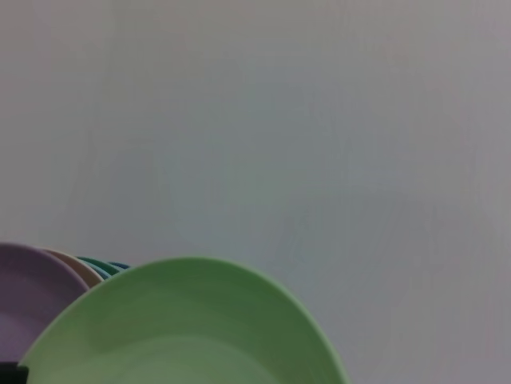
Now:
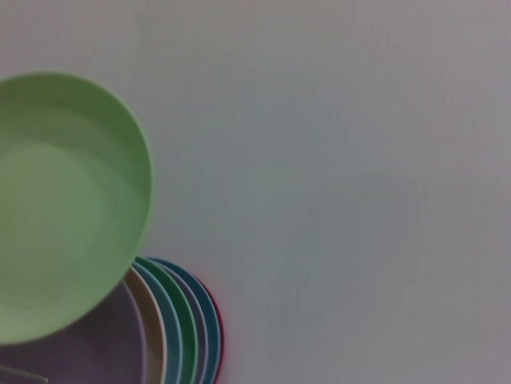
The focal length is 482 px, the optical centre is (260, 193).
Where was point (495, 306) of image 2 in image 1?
[463, 330]
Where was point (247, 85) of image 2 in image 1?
[228, 89]
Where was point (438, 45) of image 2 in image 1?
[422, 66]
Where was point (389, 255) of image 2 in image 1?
[362, 273]
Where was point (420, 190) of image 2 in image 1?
[396, 209]
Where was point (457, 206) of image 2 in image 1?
[432, 228]
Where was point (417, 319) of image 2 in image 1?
[386, 339]
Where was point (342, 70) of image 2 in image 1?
[326, 83]
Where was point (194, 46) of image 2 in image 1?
[175, 44]
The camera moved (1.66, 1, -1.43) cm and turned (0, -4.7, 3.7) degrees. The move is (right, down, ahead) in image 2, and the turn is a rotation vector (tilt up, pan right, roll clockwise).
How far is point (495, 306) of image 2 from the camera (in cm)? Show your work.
Same point in image 1: (463, 330)
Lens distortion: small
Without the rotation = (463, 330) rotated by (0, 4.7, -3.7) degrees = (520, 320)
Shift in x = 520 − 495 = 25 px
Pixels from centre = 520 − 260 = 260 px
Depth = (focal length × move right − pixels from centre × move ahead) ÷ shift = (482 × 1.66 − 260 × (-1.43)) ÷ 25 = (800.12 − (-371.8)) ÷ 25 = 1171.92 ÷ 25 = 46.9 cm
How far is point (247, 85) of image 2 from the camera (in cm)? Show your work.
Same point in image 1: (228, 89)
Lens distortion: small
Without the rotation = (228, 89) rotated by (0, 4.7, -3.7) degrees = (261, 90)
Shift in x = 261 − 247 = 14 px
Pixels from centre = 261 − 260 = 1 px
Depth = (focal length × move right − pixels from centre × move ahead) ÷ shift = (482 × 1.66 − 1 × (-1.43)) ÷ 14 = (800.12 − (-1.43)) ÷ 14 = 801.55 ÷ 14 = 57.3 cm
